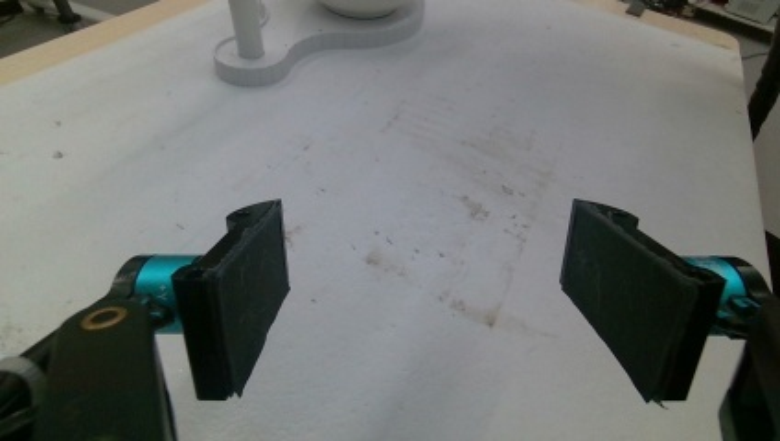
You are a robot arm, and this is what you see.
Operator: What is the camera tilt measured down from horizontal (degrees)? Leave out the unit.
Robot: 50
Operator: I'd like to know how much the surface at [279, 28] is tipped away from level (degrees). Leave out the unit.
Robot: 1
